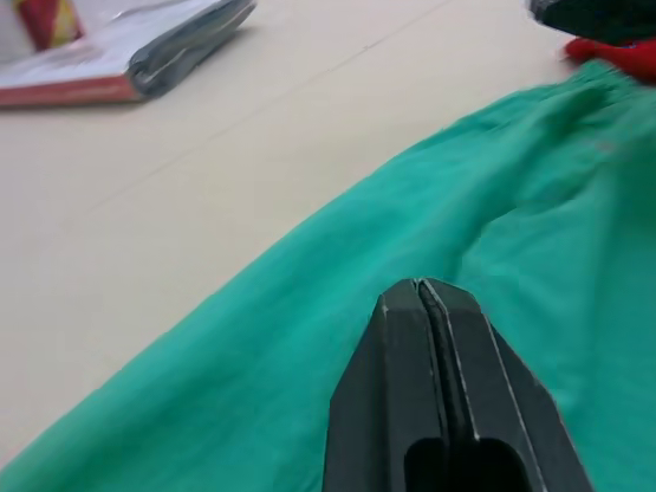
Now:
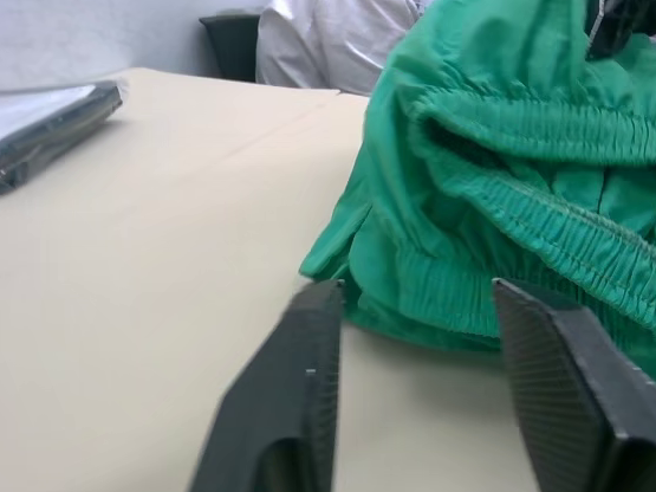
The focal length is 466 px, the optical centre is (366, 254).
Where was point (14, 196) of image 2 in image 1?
[164, 99]
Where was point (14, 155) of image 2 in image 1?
[163, 58]
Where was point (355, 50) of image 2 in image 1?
out of view
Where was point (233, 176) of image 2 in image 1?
[370, 68]
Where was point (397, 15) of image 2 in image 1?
out of view
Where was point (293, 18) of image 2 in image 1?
out of view
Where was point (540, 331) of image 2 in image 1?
on the gripper
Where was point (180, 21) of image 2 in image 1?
out of view
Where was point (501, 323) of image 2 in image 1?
on the gripper
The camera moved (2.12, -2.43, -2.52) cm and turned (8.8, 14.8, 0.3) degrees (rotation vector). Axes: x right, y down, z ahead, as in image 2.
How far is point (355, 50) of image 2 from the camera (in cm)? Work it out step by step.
Same point in image 1: out of view, so can't triangulate
Depth by eye ≈ 88.0 cm
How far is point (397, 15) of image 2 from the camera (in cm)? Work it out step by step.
Same point in image 1: out of view, so can't triangulate
Depth by eye ≈ 86.2 cm
